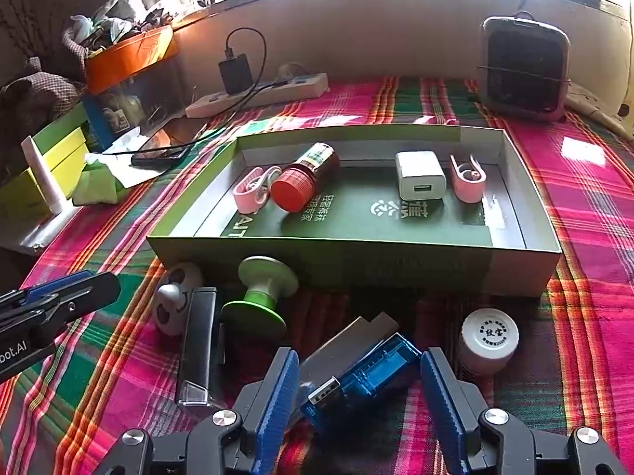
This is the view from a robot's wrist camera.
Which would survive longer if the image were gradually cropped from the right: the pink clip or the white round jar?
The pink clip
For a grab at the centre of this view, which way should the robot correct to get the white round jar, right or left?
Right
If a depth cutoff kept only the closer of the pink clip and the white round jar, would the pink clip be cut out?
Yes
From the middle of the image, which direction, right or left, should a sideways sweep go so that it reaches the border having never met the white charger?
Left
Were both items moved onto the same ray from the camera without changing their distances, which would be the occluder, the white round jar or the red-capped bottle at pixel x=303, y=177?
The white round jar
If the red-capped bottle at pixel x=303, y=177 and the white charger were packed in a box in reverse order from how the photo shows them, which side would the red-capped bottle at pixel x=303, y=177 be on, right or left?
Right
